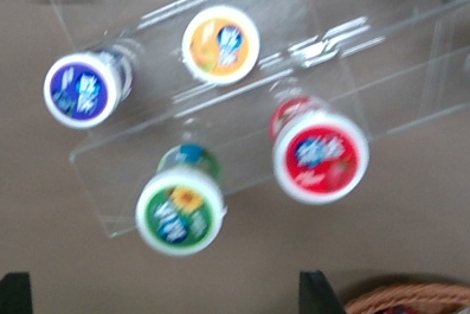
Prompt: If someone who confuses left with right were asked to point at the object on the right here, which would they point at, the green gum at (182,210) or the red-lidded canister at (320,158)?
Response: the green gum

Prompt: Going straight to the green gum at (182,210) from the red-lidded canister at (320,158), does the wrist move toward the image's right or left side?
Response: left

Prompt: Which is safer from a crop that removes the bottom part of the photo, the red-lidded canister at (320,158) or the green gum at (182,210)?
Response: the red-lidded canister

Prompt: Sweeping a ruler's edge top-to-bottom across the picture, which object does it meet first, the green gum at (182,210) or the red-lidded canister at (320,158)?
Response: the red-lidded canister

